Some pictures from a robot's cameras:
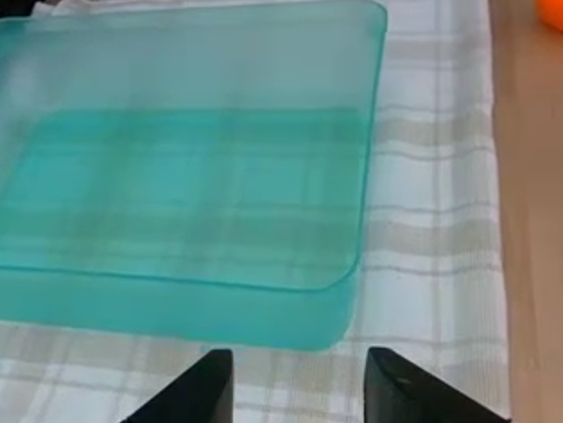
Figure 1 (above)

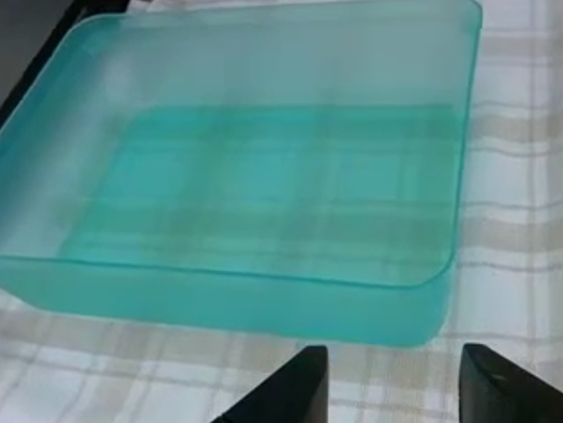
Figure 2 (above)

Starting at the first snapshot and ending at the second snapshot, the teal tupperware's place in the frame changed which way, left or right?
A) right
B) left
A) right
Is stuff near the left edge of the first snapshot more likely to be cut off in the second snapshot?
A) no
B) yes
A) no
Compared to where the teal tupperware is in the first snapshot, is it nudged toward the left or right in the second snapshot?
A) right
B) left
A) right
